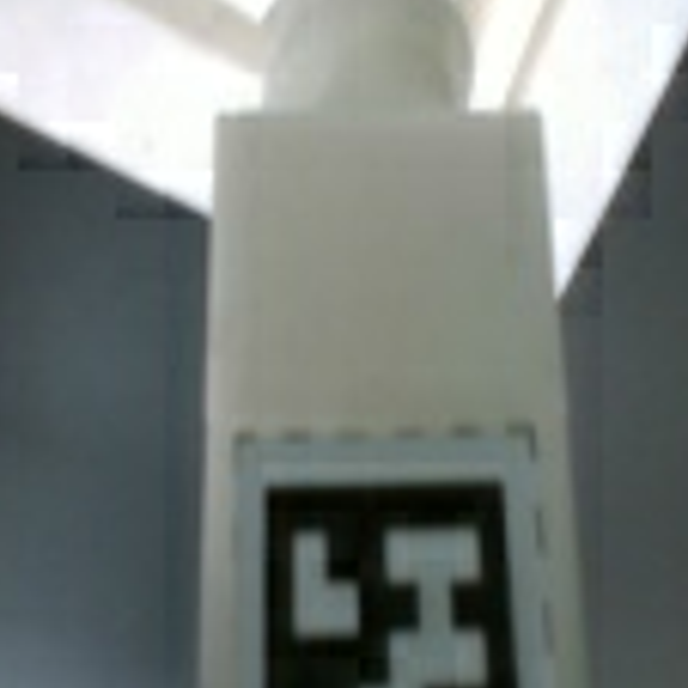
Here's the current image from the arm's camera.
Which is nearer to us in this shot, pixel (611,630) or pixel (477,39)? Pixel (477,39).
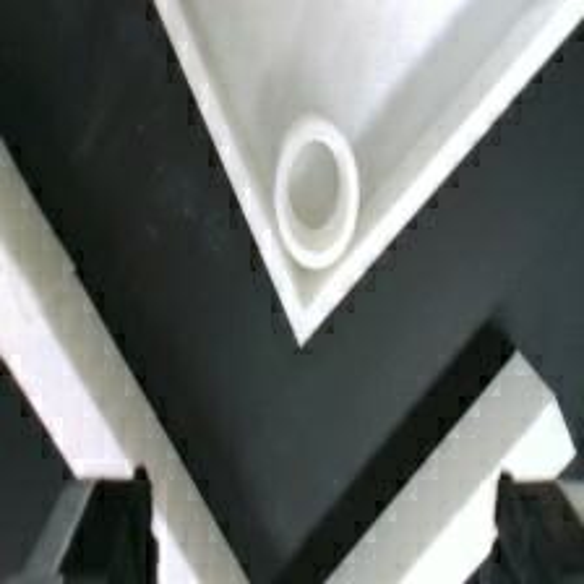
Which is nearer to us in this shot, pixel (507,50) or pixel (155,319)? Pixel (507,50).
